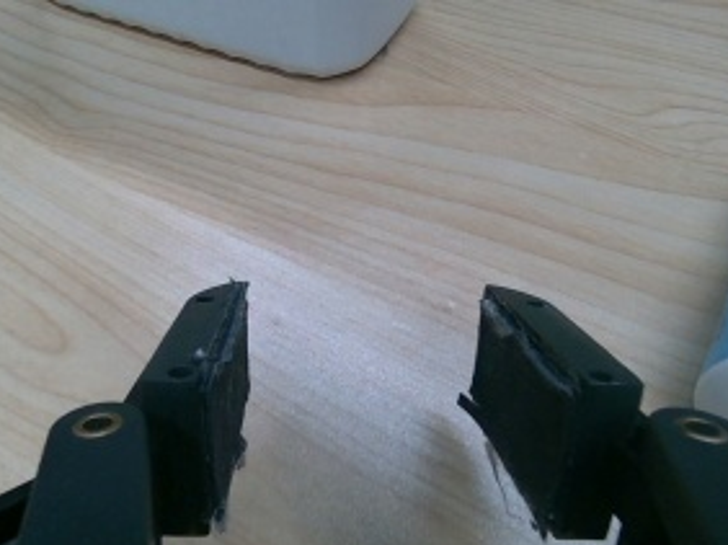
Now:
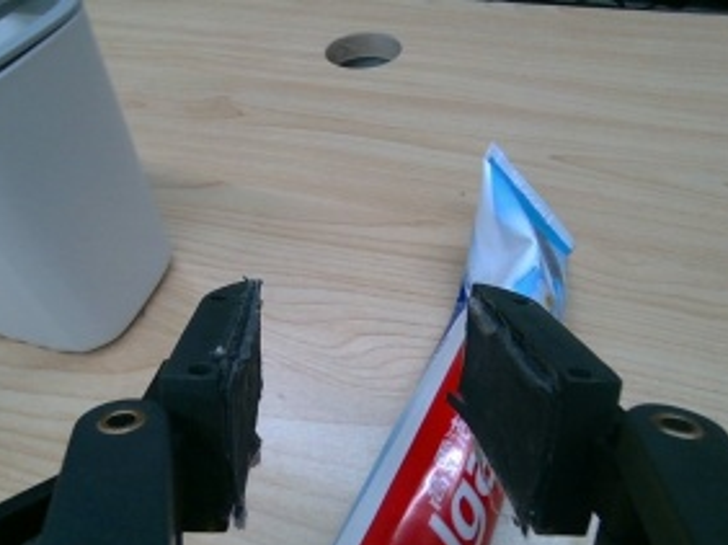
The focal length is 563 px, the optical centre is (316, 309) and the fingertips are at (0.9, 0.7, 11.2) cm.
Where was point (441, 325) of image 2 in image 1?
out of view
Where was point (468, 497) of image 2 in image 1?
out of view
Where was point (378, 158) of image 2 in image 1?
out of view
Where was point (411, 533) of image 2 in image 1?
out of view
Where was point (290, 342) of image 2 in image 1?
[580, 102]
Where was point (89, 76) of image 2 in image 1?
out of view
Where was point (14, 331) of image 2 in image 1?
[235, 47]
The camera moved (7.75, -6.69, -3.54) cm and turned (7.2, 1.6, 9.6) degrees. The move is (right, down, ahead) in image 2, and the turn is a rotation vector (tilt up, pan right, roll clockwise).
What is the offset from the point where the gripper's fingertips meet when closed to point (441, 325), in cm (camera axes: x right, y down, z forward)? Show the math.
Same point in image 1: out of view, so can't triangulate
Depth ≈ 21.6 cm
Right of the camera = (x - centre x) × depth / focal length = (441 - 316) × 21.6 / 563 = 4.8 cm
Down from the camera = (y - centre y) × depth / focal length = (325 - 309) × 21.6 / 563 = 0.6 cm
From the fingertips = (right, down, depth) - fingertips = (4.8, 0.6, 21.6) - (0.9, 0.7, 11.2) = (3.9, -0.1, 10.4) cm
Would closing now pinch that exact spot? no
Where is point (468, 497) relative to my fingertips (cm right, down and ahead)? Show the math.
Same point in image 1: out of view, so can't triangulate
Depth ≈ 13.7 cm
Right of the camera = (x - centre x) × depth / focal length = (468 - 316) × 13.7 / 563 = 3.7 cm
Down from the camera = (y - centre y) × depth / focal length = (497 - 309) × 13.7 / 563 = 4.6 cm
From the fingertips = (right, down, depth) - fingertips = (3.7, 4.6, 13.7) - (0.9, 0.7, 11.2) = (2.8, 3.9, 2.5) cm
Would closing now pinch that exact spot? no
